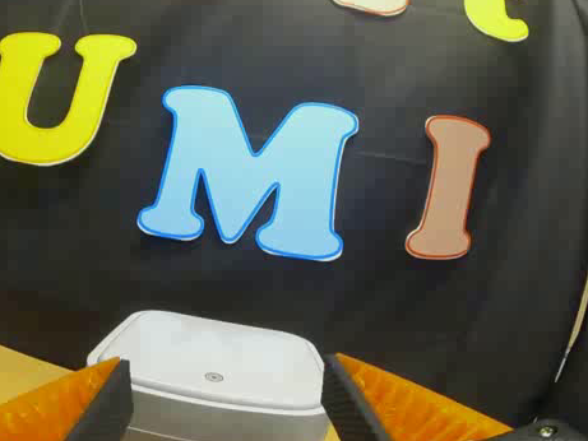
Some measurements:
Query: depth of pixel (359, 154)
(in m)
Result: 0.685
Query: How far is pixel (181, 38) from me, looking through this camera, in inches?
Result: 25.4
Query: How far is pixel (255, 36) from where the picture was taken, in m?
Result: 0.662
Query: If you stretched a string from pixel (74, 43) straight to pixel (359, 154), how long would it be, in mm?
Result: 579
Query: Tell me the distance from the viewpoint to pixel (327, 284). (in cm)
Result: 69.9
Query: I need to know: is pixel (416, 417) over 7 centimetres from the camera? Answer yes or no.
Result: yes
